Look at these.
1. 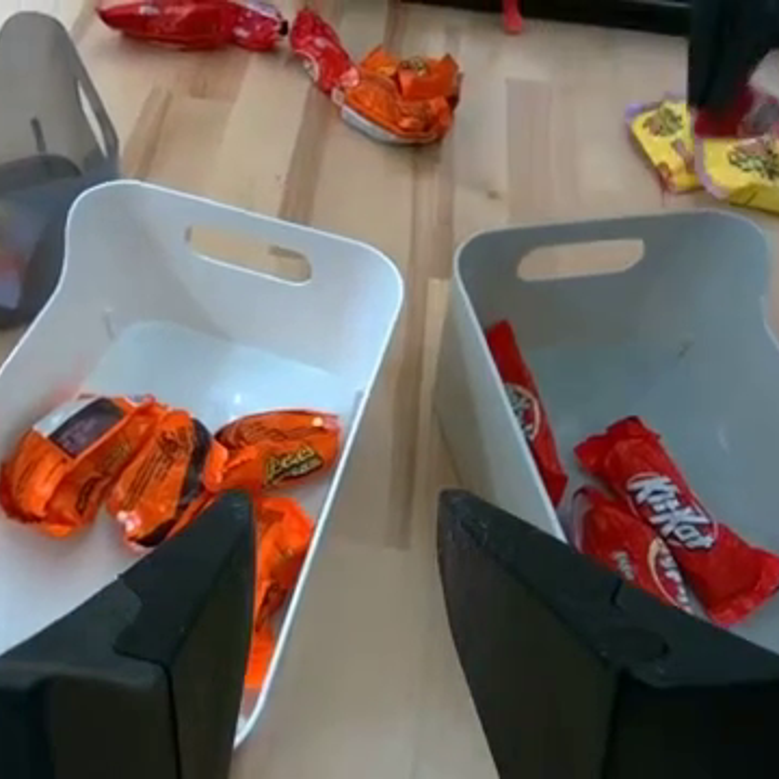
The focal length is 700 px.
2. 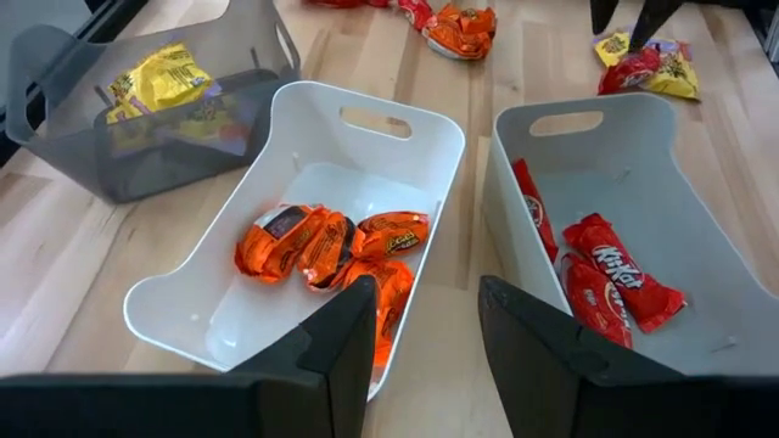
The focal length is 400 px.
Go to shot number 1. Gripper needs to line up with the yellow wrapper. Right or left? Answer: right
